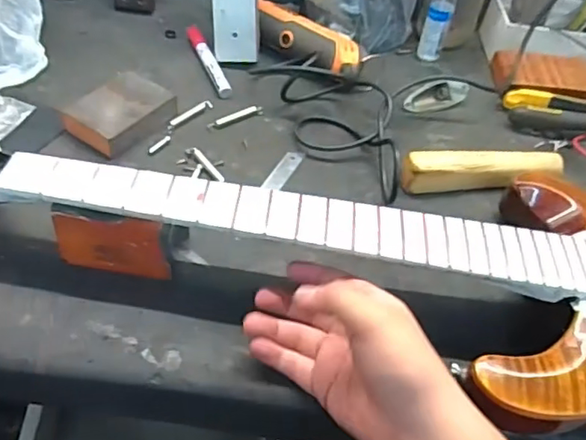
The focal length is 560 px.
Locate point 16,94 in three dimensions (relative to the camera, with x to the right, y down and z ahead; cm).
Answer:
(-29.7, -13.3, 58.2)

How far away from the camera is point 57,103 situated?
576 mm

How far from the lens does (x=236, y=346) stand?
441 mm

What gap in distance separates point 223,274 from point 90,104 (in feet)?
0.788

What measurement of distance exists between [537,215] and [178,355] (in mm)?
341

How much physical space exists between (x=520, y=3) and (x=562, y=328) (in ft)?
1.604

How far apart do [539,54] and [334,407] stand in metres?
0.546

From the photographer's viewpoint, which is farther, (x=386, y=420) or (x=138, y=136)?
(x=138, y=136)

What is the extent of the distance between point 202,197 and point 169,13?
41.7cm

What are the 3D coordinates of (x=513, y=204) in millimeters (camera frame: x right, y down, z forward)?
(202, -12, 535)

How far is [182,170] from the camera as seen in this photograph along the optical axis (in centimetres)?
55.8

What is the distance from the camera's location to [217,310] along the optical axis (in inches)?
19.00

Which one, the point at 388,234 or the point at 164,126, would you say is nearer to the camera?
the point at 388,234

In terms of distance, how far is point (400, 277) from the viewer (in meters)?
0.494

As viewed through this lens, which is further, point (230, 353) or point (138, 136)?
point (138, 136)

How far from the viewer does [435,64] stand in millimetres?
748

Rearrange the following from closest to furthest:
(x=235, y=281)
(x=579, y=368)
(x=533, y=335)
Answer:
(x=579, y=368) → (x=533, y=335) → (x=235, y=281)

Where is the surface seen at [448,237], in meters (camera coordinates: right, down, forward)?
(0.119, 0.016, 0.446)

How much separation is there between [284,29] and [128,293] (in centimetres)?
38.7

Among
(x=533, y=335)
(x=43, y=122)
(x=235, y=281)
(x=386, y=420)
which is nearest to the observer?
(x=386, y=420)

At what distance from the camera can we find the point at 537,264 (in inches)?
17.33

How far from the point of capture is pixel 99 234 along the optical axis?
0.433 m

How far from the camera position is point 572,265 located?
17.58 inches
